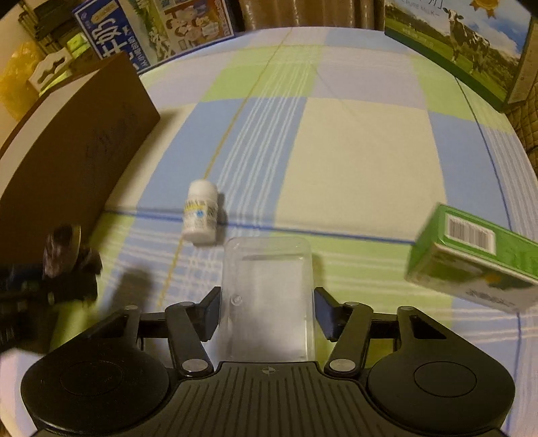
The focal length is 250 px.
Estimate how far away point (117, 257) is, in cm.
20.9
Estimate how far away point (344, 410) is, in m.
0.041
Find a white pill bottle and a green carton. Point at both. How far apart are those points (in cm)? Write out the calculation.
White pill bottle: at (200, 211), depth: about 18.6 cm
Green carton: at (477, 259), depth: about 10.4 cm
Offset in the image plane: about 17.1 cm
Depth offset = 18.6 - 10.4 = 8.2 cm
Total distance = sqrt(offset in the image plane^2 + depth offset^2) = sqrt(17.1^2 + 8.2^2) = 19.0 cm
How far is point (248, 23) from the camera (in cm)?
40.3
